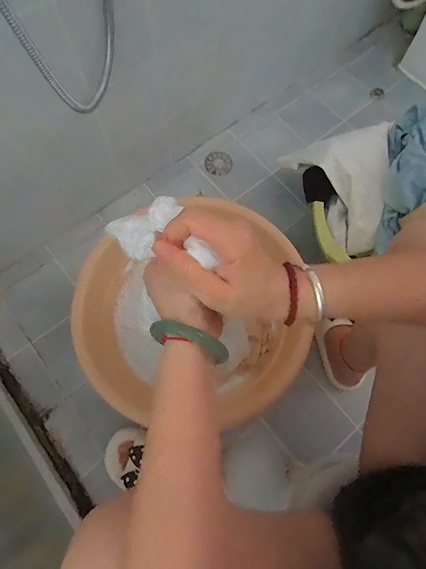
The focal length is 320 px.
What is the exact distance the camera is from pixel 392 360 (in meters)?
0.462

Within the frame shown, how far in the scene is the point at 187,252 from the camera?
0.230 m

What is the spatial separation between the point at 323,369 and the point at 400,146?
0.508m

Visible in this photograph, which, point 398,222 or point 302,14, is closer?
point 398,222

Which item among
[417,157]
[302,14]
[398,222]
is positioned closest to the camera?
[417,157]

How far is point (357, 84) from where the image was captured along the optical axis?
3.517 feet

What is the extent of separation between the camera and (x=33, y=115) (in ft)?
2.282

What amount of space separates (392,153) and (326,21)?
0.600 metres

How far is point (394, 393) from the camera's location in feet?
1.519

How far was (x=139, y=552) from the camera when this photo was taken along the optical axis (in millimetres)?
195

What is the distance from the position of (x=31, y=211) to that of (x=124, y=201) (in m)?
0.223

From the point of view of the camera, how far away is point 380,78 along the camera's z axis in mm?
1076

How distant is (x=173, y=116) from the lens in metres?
0.889

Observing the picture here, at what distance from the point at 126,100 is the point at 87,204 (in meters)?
0.278

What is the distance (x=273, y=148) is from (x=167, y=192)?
348mm

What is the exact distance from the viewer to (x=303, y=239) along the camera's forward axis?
96.9cm

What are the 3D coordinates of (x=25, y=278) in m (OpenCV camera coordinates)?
(-0.465, -0.016, 0.783)

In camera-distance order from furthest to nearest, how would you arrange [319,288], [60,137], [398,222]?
[60,137] > [398,222] > [319,288]

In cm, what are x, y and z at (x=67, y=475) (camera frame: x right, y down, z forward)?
(-29.6, 38.9, 64.5)

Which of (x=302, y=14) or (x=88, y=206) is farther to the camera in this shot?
(x=302, y=14)

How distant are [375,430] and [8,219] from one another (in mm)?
858

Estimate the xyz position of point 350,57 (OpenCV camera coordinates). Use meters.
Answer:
(0.452, -0.743, 1.039)

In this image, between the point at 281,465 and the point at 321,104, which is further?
the point at 321,104
